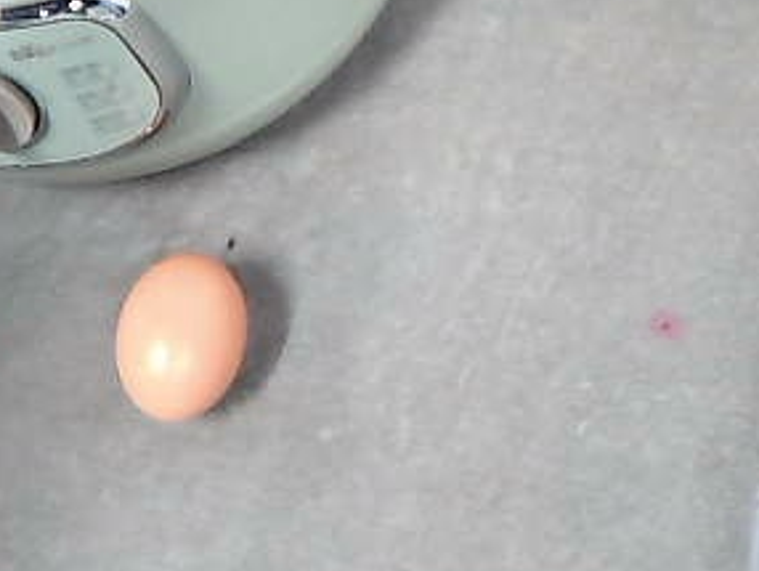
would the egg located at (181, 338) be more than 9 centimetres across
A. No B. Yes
A.
